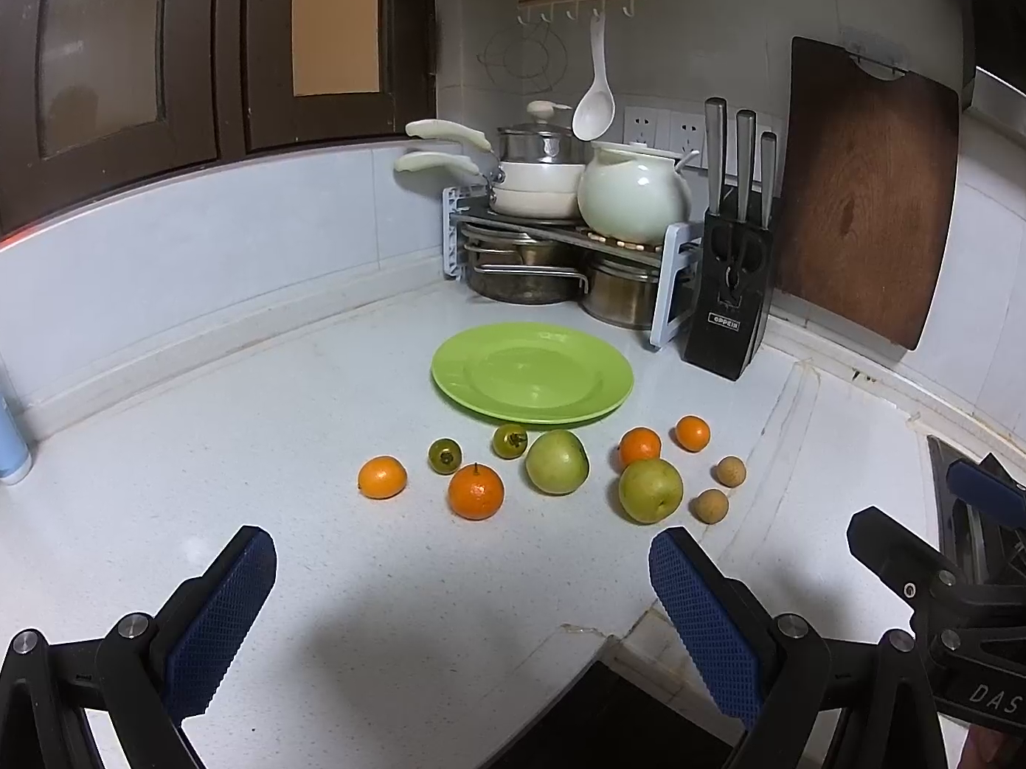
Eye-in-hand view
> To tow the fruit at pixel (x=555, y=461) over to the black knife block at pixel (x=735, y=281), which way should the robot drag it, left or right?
right
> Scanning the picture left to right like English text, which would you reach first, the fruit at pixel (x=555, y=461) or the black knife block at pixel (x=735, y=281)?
the fruit
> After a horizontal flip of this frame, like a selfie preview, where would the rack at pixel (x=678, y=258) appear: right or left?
left
